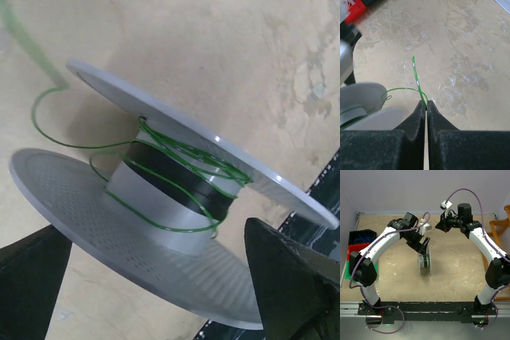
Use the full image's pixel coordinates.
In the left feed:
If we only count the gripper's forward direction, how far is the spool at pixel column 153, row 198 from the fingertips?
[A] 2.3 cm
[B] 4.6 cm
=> A
